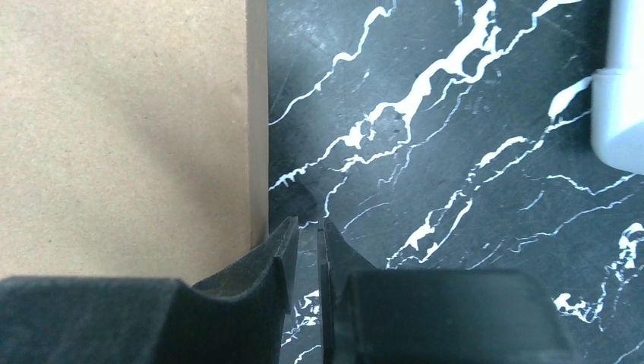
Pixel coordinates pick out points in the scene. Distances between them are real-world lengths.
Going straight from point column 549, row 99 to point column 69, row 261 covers 24.8 cm.
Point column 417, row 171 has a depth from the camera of 16.7 cm.
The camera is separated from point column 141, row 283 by 3.3 cm.
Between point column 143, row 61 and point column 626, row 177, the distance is 25.3 cm.
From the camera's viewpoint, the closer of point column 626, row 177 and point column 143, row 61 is point column 143, row 61.
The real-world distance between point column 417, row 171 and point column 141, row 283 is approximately 15.0 cm.
